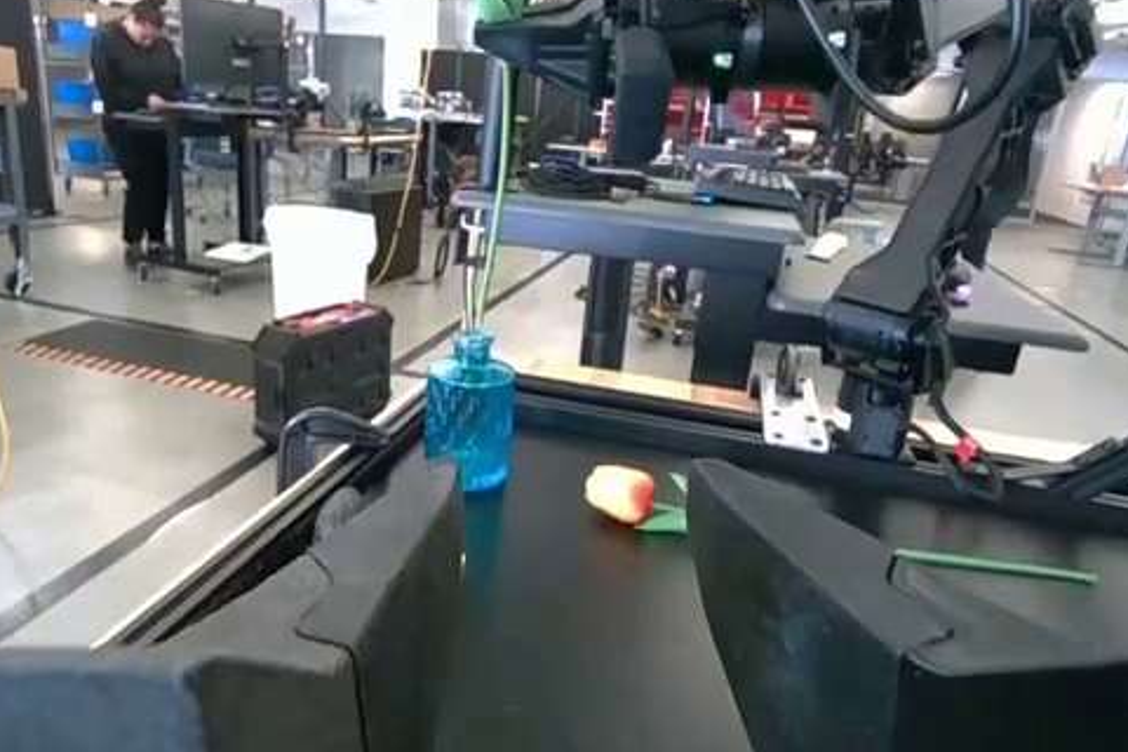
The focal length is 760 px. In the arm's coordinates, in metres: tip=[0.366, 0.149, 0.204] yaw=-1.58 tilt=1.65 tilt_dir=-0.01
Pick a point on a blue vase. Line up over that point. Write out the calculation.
Blue vase: at (471, 407)
Spot straight below the gripper: below the picture
Error right in the picture ≈ -0.030 m
Error up in the picture ≈ 0.397 m
Picture right, in the arm's axes = (cos(yaw), sin(yaw)) = (cos(-1.58), sin(-1.58)) = (-0.009, -1.000)
Picture up, in the arm's axes = (-sin(yaw), cos(yaw)) = (1.000, -0.009)
Move = error right × picture right + error up × picture up = -0.030 × (-0.009, -1.000) + 0.397 × (1.000, -0.009) = (0.397, 0.026) m
Target = tip + move = (0.366, 0.149) + (0.397, 0.026) = (0.763, 0.175) m
Distance to move = √(0.397² + 0.026²) = 0.398 m
Lined up before the move (within 0.02 m)? 0.398 ≥ 0.02, so no
